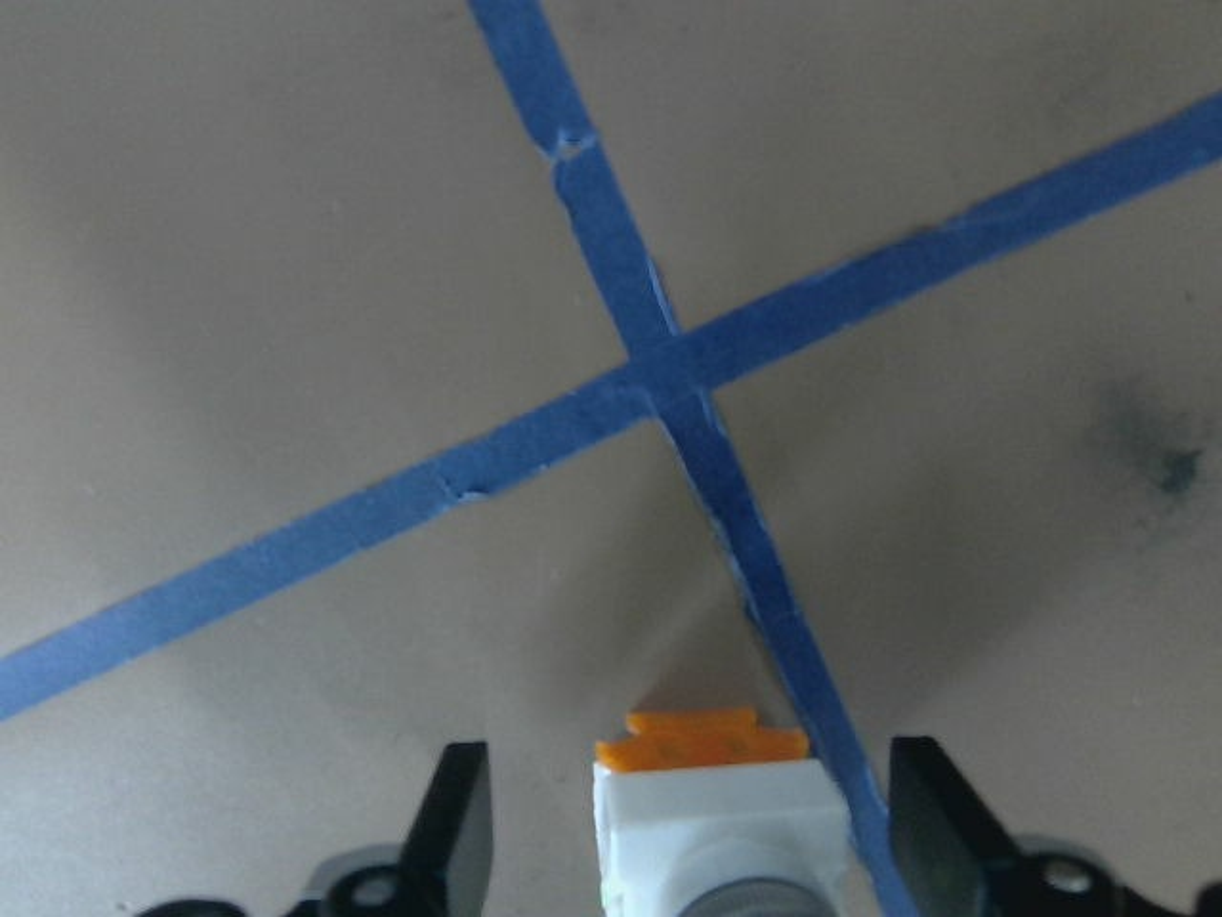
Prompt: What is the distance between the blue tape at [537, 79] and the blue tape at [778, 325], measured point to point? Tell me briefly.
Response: About 5.6 centimeters, straight-line.

